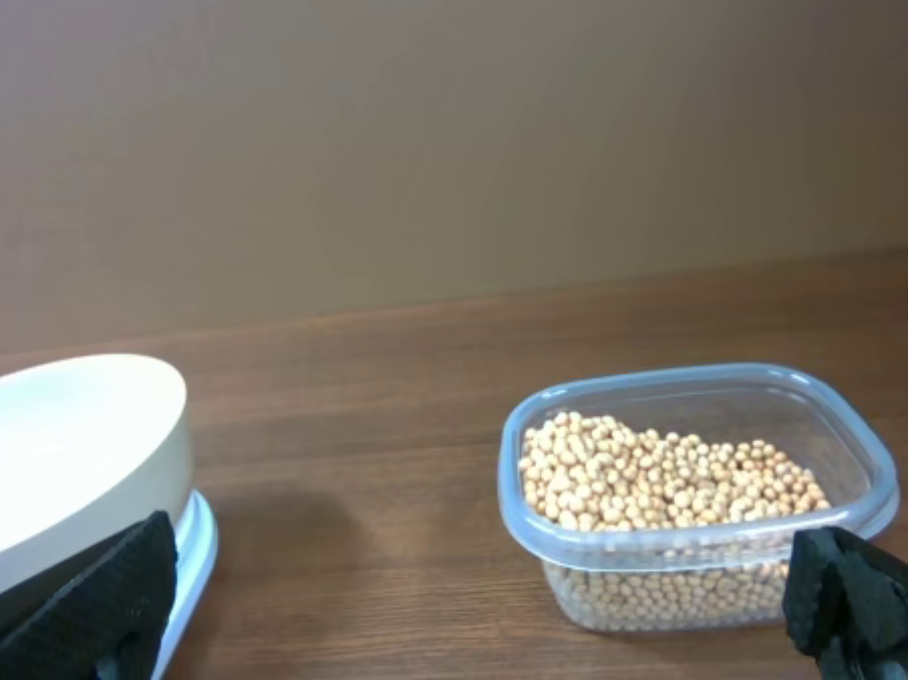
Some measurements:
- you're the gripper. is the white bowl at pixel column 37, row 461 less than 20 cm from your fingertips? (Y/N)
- N
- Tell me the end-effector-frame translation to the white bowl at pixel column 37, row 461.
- left by 25.9 cm, down by 15.5 cm, forward by 22.5 cm
